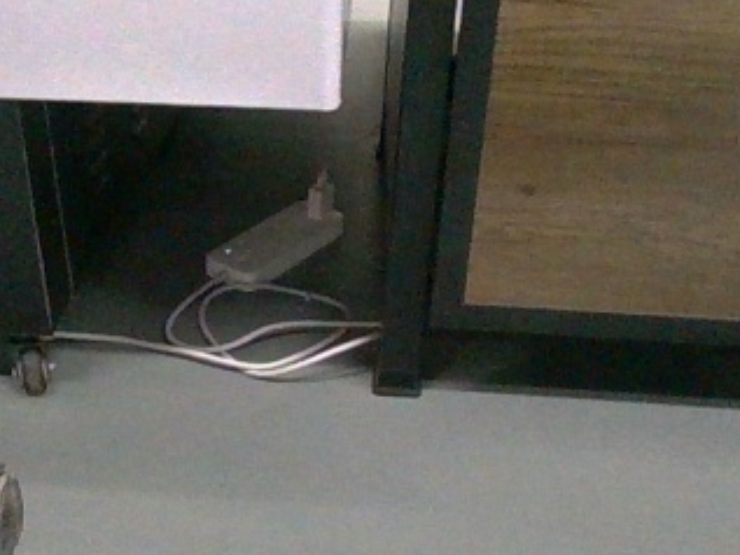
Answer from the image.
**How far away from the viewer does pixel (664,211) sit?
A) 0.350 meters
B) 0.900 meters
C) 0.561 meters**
B)

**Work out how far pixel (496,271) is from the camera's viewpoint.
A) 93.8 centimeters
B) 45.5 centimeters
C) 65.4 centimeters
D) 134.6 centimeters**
A)

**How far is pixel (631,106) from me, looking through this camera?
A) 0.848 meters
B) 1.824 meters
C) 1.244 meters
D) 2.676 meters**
A)

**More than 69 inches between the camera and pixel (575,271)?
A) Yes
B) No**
B)

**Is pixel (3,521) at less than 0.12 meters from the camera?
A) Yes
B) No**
A)

